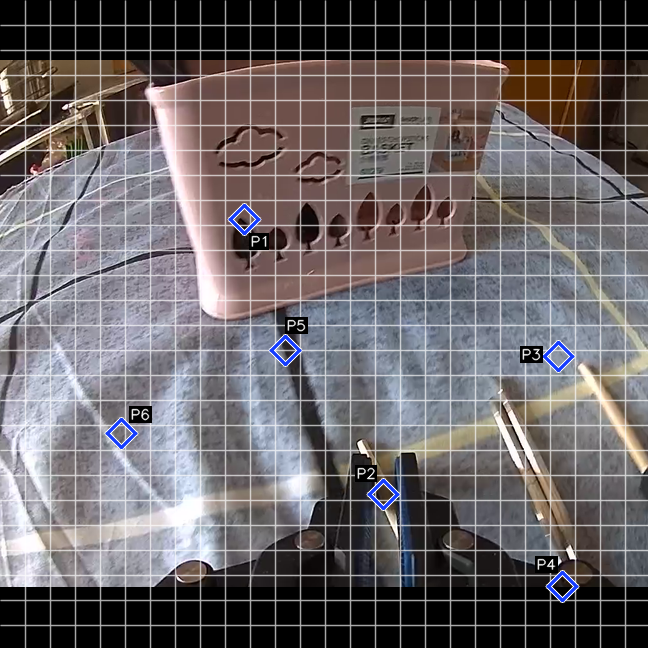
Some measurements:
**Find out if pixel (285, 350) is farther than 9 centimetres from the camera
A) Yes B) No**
A

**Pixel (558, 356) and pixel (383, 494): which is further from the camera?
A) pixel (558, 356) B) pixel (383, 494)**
A

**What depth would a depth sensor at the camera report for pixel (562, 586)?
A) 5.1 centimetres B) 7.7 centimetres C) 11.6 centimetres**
A

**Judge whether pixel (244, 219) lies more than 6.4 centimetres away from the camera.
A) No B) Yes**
B

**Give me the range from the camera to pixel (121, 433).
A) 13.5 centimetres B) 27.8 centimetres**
A

